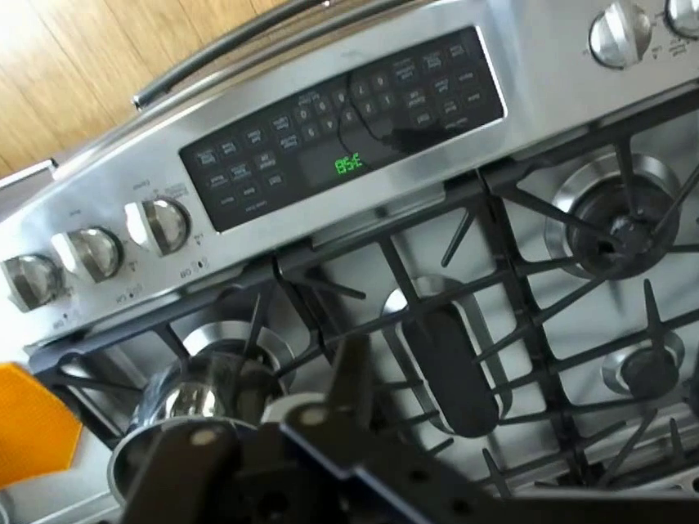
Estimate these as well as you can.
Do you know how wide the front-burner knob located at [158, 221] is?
5.2 centimetres
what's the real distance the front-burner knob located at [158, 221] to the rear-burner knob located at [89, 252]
6.7 centimetres
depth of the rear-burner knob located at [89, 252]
54.3 centimetres
